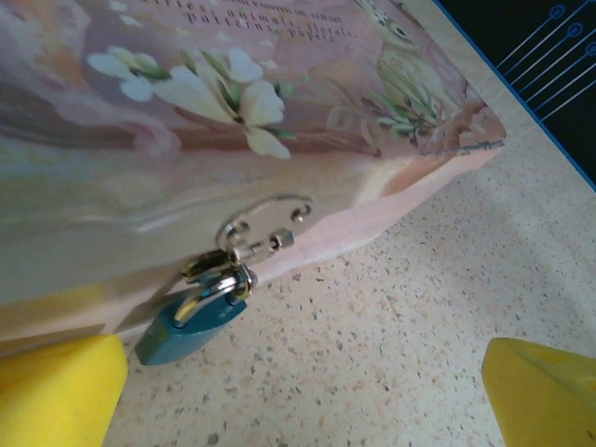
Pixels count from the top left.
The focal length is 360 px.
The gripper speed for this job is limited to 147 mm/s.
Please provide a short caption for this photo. Locked floral box on a speckled surface
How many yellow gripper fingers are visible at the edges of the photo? There are two yellow gripper fingers visible.
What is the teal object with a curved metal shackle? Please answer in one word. Padlock
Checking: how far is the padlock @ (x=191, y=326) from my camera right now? 9.3 centimetres.
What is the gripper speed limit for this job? The gripper speed limit for this job is 147 mm/s.
